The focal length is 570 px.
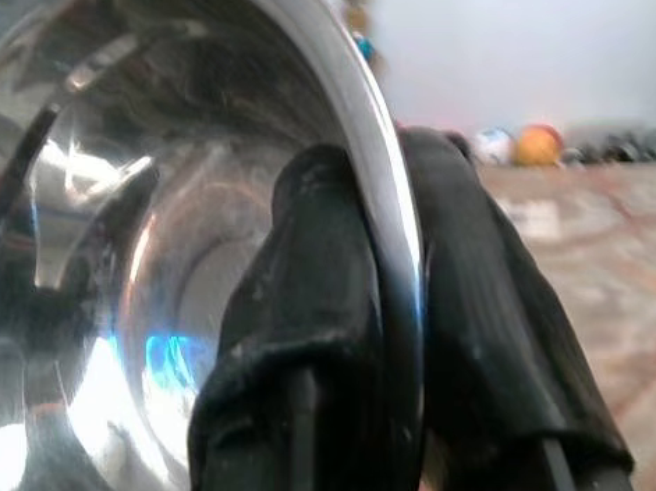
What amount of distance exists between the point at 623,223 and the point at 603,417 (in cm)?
56.9

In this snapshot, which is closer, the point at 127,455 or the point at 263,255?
the point at 263,255

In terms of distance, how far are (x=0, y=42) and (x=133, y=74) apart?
0.027m

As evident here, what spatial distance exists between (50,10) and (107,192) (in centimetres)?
4.7

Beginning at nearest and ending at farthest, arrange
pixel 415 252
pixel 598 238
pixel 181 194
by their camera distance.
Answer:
pixel 415 252 < pixel 181 194 < pixel 598 238

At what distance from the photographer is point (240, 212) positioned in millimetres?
134

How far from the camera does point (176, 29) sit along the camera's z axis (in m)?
0.115

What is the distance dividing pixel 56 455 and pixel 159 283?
0.167 feet

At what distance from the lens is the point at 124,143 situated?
14.1 cm

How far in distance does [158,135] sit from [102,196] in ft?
0.080

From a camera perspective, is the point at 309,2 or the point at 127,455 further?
the point at 127,455

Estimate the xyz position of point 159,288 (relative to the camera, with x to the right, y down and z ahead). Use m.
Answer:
(-0.043, 0.011, 0.148)

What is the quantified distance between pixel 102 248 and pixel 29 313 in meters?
0.025

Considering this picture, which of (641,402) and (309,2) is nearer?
(309,2)

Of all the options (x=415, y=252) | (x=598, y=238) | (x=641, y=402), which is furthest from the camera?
(x=598, y=238)

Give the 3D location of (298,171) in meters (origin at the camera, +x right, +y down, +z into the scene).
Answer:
(-0.004, -0.009, 0.071)

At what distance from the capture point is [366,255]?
0.199 feet

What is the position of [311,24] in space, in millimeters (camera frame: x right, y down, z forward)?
(-2, -28, 72)

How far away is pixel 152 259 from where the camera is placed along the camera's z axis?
14.8 cm

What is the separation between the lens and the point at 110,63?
0.128 metres

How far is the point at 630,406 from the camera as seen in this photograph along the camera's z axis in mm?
316

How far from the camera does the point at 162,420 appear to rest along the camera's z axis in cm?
14.6

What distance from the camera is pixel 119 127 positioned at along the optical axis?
0.139 metres
